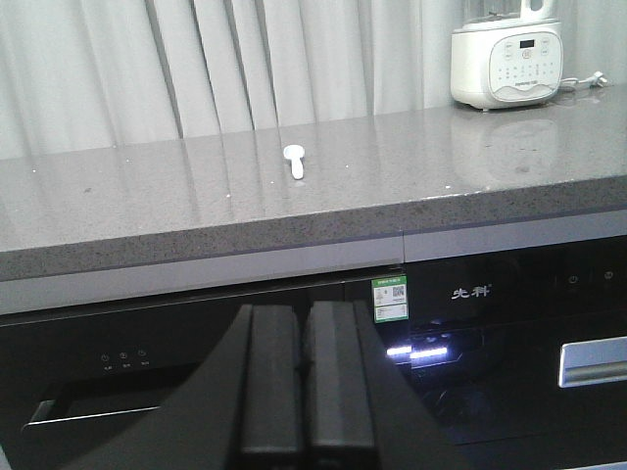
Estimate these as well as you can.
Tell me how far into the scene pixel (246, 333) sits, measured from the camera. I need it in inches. 4.0
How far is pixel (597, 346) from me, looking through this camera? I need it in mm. 693
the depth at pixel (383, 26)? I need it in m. 1.122
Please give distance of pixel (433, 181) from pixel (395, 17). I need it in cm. 62.7
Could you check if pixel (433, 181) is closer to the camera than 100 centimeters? Yep
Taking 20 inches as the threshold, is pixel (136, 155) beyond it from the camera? Yep
